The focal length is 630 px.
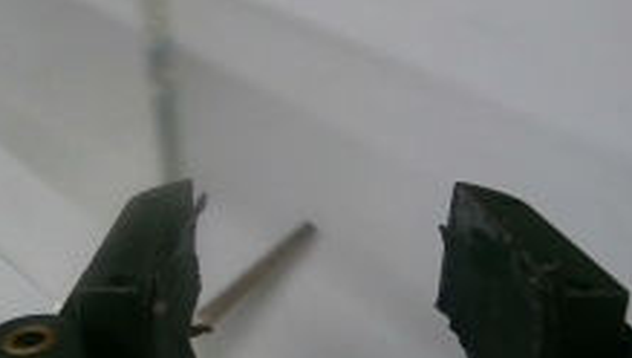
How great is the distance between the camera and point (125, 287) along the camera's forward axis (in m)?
0.072

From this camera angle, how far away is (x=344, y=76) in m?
0.255

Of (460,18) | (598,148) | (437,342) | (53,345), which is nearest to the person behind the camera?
(53,345)

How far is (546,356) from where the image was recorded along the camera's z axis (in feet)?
0.253

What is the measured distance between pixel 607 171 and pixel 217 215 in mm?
132

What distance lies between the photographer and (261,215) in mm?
213

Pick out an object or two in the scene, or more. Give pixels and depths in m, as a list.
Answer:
- blurred pin [255, 275]: 0.197 m

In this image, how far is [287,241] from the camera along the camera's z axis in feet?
0.674

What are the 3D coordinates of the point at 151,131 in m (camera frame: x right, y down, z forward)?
(-0.064, -0.018, 0.240)

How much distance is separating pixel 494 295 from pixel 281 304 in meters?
0.109

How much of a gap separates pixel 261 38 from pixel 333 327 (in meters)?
0.139

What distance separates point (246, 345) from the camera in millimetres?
182

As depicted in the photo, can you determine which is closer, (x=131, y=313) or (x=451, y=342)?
(x=131, y=313)

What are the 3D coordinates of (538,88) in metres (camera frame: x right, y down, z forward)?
(0.083, -0.034, 0.247)

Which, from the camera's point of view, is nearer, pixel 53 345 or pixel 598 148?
pixel 53 345

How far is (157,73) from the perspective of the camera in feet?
0.854

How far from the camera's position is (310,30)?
27.5cm

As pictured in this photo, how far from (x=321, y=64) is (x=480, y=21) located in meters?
0.071
